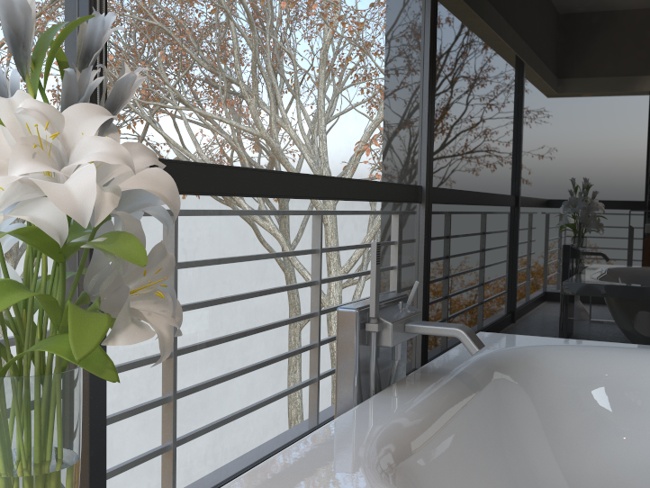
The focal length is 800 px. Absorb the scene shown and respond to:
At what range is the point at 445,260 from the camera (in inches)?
167

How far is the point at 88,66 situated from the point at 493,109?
3230mm

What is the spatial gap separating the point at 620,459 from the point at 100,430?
1.62m

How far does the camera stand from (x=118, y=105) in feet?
3.51

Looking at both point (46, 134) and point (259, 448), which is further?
point (259, 448)

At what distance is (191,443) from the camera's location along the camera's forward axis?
3.15 meters

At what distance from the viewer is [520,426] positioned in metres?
2.43

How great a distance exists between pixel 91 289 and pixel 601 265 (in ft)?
10.6

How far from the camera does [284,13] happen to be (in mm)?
19107

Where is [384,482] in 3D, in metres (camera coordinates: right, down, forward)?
(0.10, 0.41, 1.35)

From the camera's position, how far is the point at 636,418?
2562 millimetres

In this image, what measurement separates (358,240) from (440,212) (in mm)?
670

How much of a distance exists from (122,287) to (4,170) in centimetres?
20

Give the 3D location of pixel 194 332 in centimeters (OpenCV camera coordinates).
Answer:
(-52, 36, 324)

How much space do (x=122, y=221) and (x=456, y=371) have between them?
1.39 m

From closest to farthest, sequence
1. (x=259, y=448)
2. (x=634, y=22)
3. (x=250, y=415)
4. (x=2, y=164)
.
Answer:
(x=2, y=164)
(x=250, y=415)
(x=634, y=22)
(x=259, y=448)

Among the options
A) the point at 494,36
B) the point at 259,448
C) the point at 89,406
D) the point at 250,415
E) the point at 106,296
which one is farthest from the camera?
the point at 259,448

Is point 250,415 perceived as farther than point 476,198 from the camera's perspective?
No

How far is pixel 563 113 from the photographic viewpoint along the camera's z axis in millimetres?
3967

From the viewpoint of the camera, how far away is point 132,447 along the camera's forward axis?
2.91 meters

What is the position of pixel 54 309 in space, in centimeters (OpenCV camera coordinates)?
(-35, 8, 105)

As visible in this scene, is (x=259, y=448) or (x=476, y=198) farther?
(x=259, y=448)

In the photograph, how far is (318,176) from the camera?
3026mm
